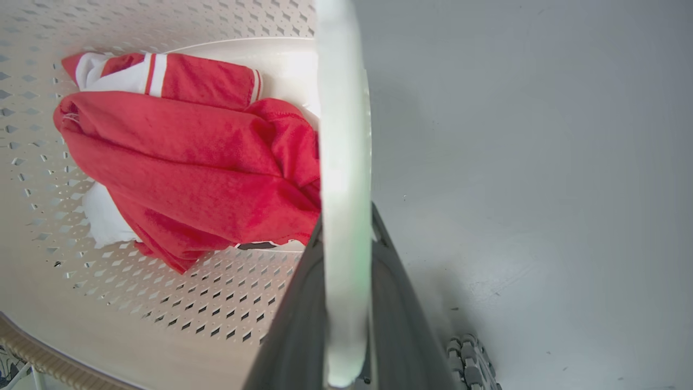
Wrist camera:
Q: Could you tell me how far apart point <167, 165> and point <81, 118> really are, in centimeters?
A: They're about 9.0 centimeters apart.
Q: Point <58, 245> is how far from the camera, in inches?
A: Approximately 9.0 inches.
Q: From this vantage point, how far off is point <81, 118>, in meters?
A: Looks like 0.203 meters.
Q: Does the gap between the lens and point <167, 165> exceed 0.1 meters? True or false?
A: True
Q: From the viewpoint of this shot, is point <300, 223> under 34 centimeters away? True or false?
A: True
